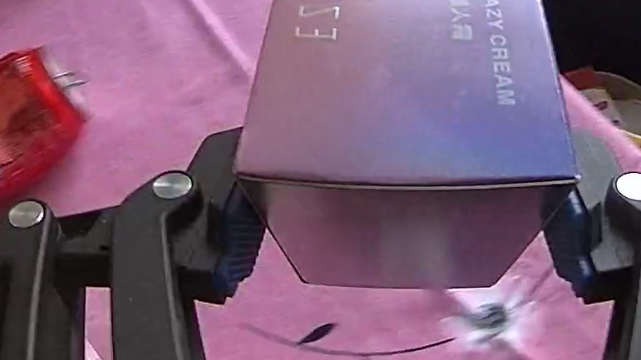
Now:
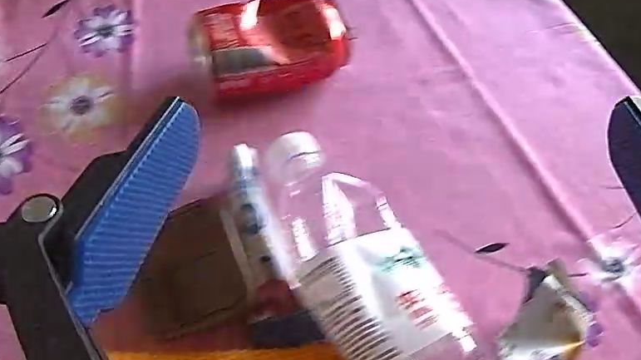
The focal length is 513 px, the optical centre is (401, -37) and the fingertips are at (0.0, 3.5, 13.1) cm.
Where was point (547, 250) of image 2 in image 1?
[392, 320]
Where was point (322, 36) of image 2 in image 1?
[38, 105]
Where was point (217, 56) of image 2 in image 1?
out of view
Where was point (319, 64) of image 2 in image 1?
[47, 144]
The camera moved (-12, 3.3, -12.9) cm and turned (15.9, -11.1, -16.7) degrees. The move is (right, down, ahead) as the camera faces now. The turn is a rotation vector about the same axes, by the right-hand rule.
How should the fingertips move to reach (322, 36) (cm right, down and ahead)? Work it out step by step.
In image 1: (38, 105)
Lens distortion: too large to triangulate
Estimated depth ≈ 35.9 cm
Right of the camera = (x − centre x) × depth ÷ focal length = (322 − 401) × 35.9 ÷ 513 = -5.5 cm
Down from the camera = (y − centre y) × depth ÷ focal length = (36 − (-37)) × 35.9 ÷ 513 = 5.1 cm
From the fingertips = (right, down, depth) − fingertips = (-5.5, 5.1, 35.9) − (0.0, 3.5, 13.1) = (-5.5, 1.6, 22.8) cm
Would closing now pinch that exact spot? no
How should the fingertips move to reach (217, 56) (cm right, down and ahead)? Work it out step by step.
In image 1: out of view, so can't triangulate
Estimated depth ≈ 31.9 cm
Right of the camera ≈ -12.2 cm
Down from the camera ≈ 6.1 cm
From the fingertips = (right, down, depth) − fingertips = (-12.2, 6.1, 31.9) − (0.0, 3.5, 13.1) = (-12.2, 2.6, 18.8) cm
Would closing now pinch that exact spot? no
